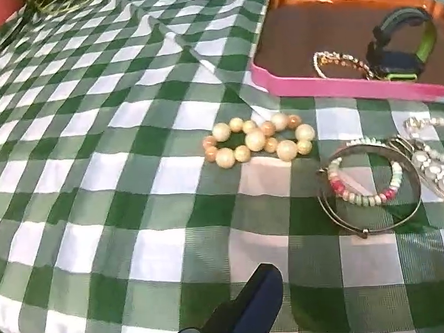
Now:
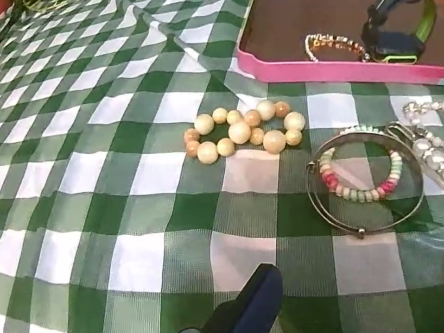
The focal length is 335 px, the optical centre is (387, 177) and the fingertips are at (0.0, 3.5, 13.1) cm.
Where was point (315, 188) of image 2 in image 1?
[324, 193]
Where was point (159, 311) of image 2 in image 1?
[179, 299]
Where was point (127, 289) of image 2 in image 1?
[148, 279]
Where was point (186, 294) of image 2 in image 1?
[205, 284]
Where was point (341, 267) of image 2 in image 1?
[346, 263]
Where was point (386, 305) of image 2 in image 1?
[386, 296]
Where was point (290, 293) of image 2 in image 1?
[300, 284]
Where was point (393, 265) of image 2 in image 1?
[393, 263]
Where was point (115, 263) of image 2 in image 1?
[136, 255]
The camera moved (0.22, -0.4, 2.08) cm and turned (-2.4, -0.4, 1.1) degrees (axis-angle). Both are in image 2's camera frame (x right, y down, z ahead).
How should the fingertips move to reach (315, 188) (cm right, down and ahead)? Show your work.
Same point in image 1: (324, 193)
Lens distortion: small
Without the rotation = (324, 193) rotated by (2.4, 0.4, -1.1) degrees = (327, 180)
Shift in x = 327 − 315 = 12 px
Pixels from centre = 327 − 387 = -60 px
Depth = (focal length × move right − pixels from centre × move ahead) ÷ shift = (335 × 0.22 − (-60) × 2.08) ÷ 12 = (73.7 − (-124.8)) ÷ 12 = 198.5 ÷ 12 = 16.5 cm
Right of the camera = (x − centre x) × depth ÷ focal length = (315 − 387) × 16.5 ÷ 335 = -3.5 cm
Down from the camera = (y − centre y) × depth ÷ focal length = (188 − 177) × 16.5 ÷ 335 = 0.5 cm
Offset = (right, down, depth) − fingertips = (-3.5, 0.5, 16.5) − (0.0, 3.5, 13.1) = (-3.5, -3.0, 3.4) cm
Would closing now pinch that exact spot? no
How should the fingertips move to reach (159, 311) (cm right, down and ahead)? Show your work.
Same point in image 1: (179, 299)
Lens distortion: too large to triangulate
Depth by eye ≈ 11.5 cm
Right of the camera ≈ -10.2 cm
Down from the camera ≈ 6.0 cm
Offset = (right, down, depth) − fingertips = (-10.2, 6.0, 11.5) − (0.0, 3.5, 13.1) = (-10.2, 2.5, -1.6) cm
Would closing now pinch that exact spot? no
